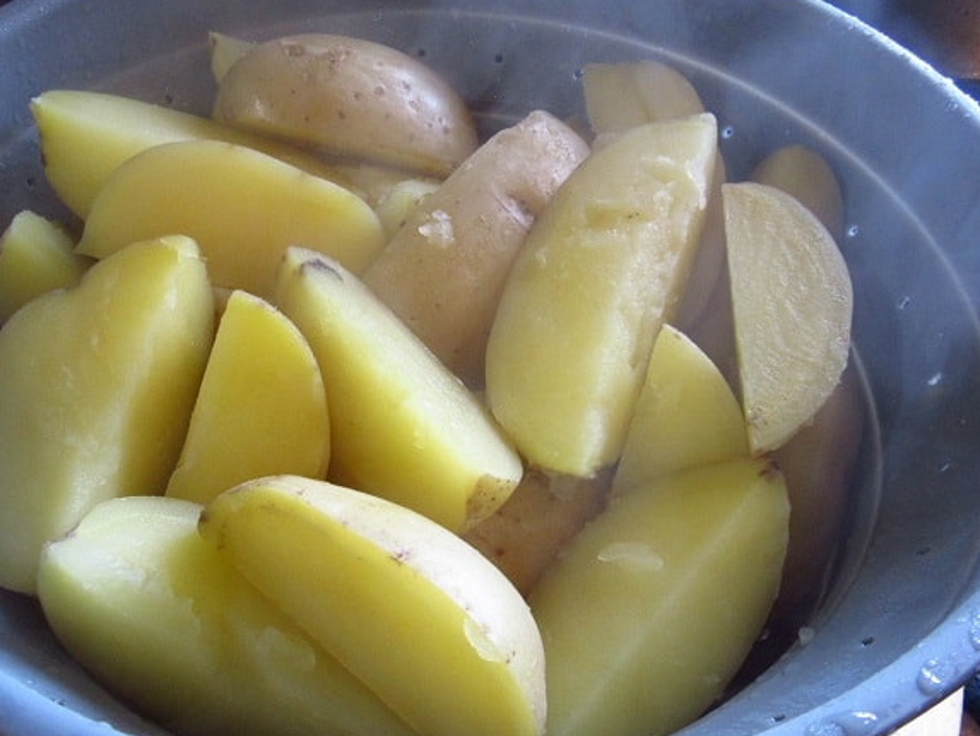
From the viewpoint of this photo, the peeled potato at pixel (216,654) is 32 centimetres away.
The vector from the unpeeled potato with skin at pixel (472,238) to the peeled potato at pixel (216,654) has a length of 11 centimetres.
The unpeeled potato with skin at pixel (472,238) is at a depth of 38 centimetres.
